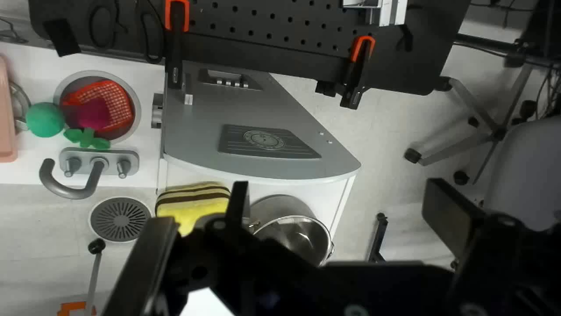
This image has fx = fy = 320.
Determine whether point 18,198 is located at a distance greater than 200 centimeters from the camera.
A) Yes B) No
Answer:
B)
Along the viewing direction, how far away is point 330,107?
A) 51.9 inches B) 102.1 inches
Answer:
A)
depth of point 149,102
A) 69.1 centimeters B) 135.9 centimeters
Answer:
A)
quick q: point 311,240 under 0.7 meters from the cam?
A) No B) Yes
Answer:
B)
